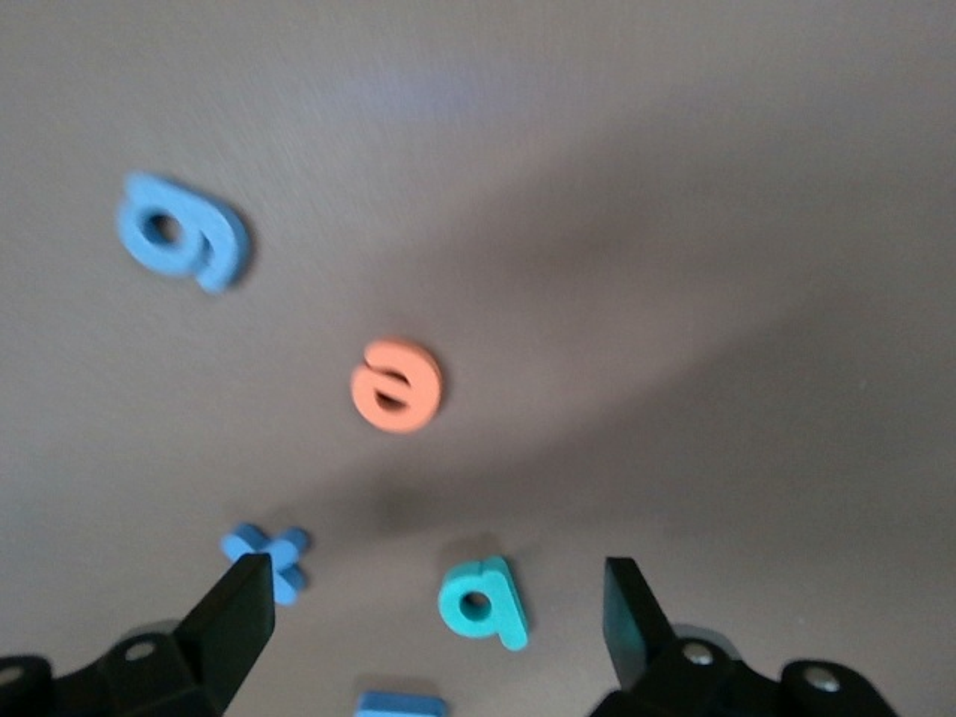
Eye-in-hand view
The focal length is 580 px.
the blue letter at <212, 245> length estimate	3.5cm
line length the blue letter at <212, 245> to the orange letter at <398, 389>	6.4cm
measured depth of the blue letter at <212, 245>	15.7cm
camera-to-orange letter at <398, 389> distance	16.7cm
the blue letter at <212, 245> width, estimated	2.4cm
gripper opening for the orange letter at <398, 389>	2.6cm
